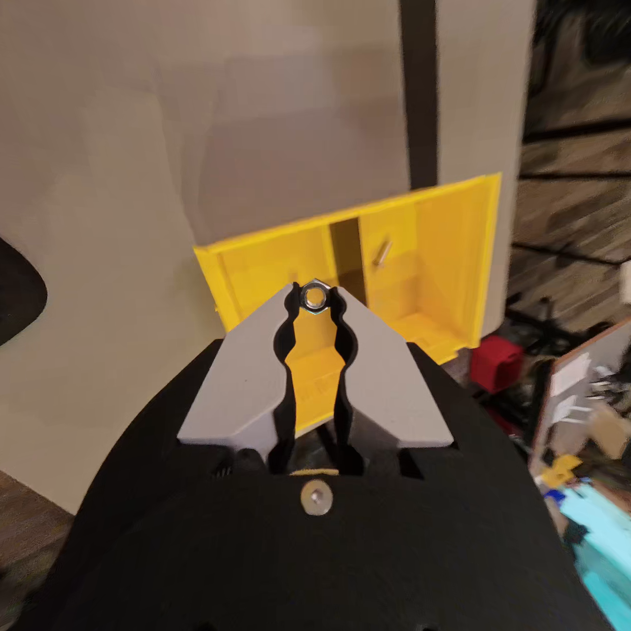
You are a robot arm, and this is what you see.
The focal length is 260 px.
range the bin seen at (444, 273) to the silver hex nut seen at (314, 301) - 27.3 centimetres
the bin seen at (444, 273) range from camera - 35.2 centimetres
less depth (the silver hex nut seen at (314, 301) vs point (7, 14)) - The silver hex nut seen at (314, 301)
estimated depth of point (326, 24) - 24.4 centimetres
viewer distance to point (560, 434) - 210.6 centimetres
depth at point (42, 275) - 24.1 centimetres
